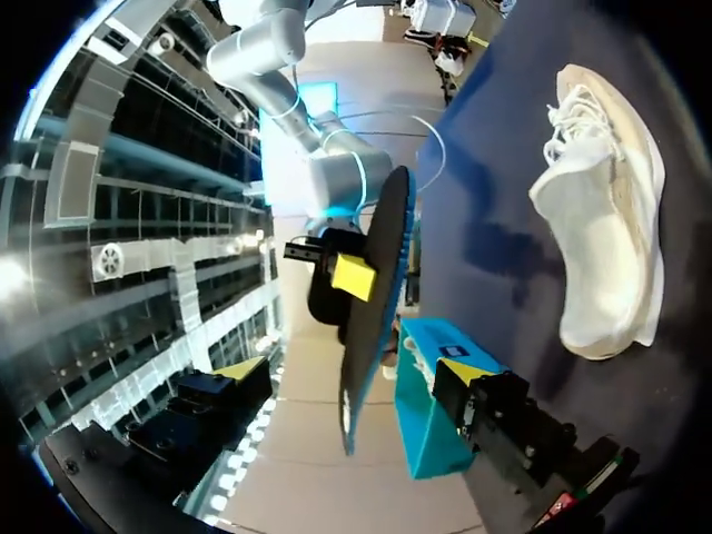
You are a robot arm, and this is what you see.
The surface at [510, 322] sits 34.5 cm from the camera.
From where the picture was taken, the surface at [476, 303] is about 48.3 cm away.
The surface at [537, 283] and the insole at [374, 289] differ in depth, and the closer of them is the insole at [374, 289].
